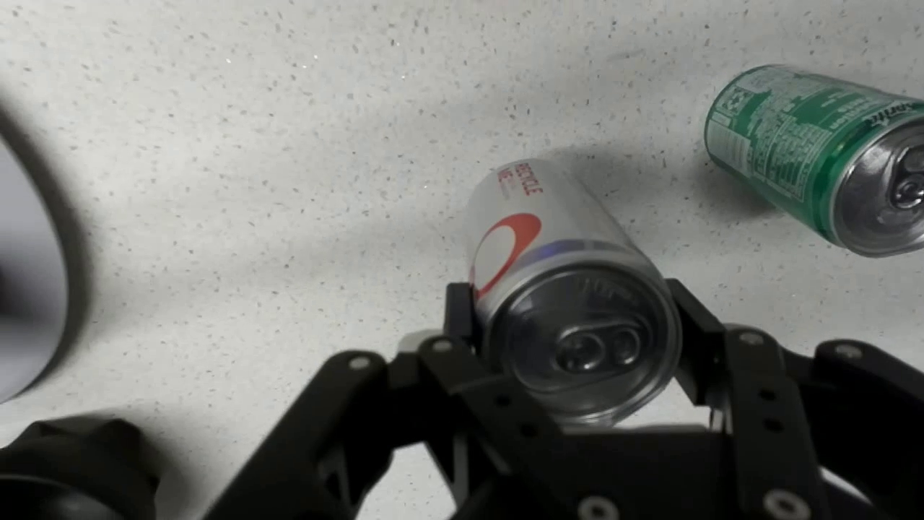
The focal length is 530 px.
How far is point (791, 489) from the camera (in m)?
0.071
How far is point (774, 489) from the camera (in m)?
0.071
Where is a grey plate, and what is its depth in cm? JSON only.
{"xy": [29, 274], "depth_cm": 28.4}
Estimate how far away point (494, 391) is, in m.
0.097
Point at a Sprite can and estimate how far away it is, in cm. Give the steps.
Position in the image: (808, 154)
Endpoints: (804, 224), (840, 80)
Span in the image = sqrt((840 - 804)**2 + (224 - 80)**2) = 148 px
Real span ~ 6.0 cm
Distance = focal length * real span / span in the image = 530 * 6.0 / 148 = 21.5 cm
